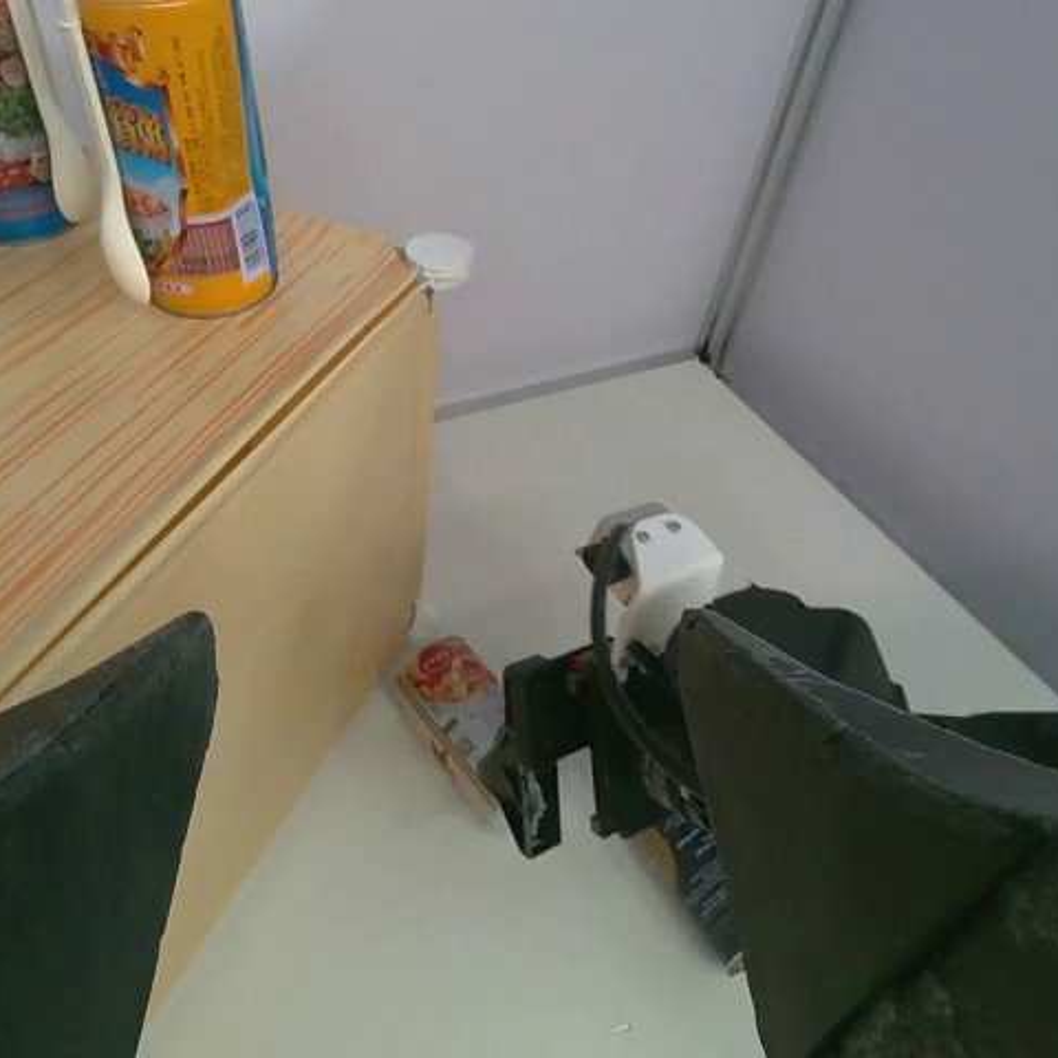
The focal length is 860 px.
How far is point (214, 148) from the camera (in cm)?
34.8
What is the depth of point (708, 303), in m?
0.953
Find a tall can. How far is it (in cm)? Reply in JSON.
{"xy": [170, 60], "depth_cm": 31.7}
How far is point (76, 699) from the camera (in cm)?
10.3
